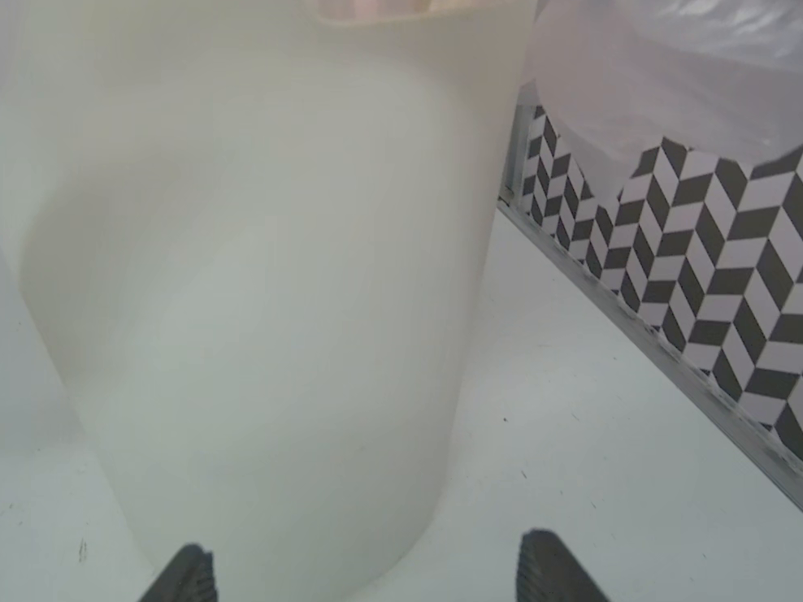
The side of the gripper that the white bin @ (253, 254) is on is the left.
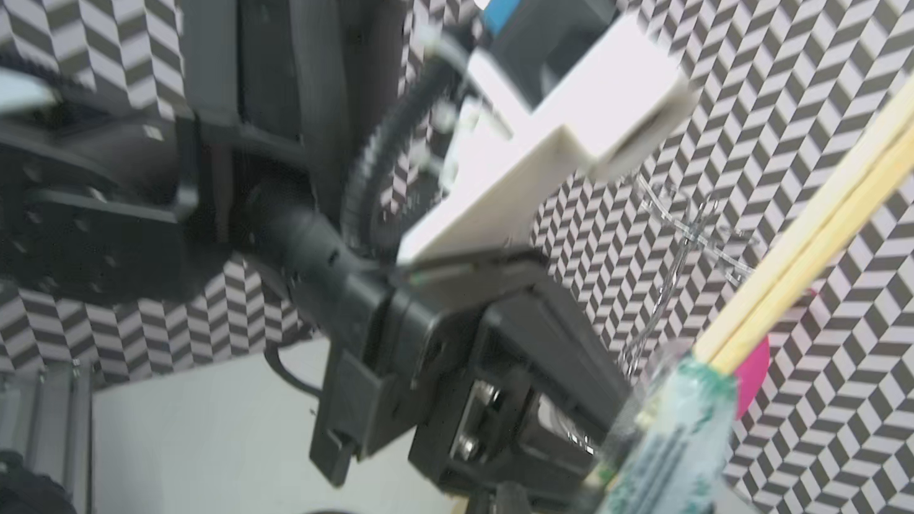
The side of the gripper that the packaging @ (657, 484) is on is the right.
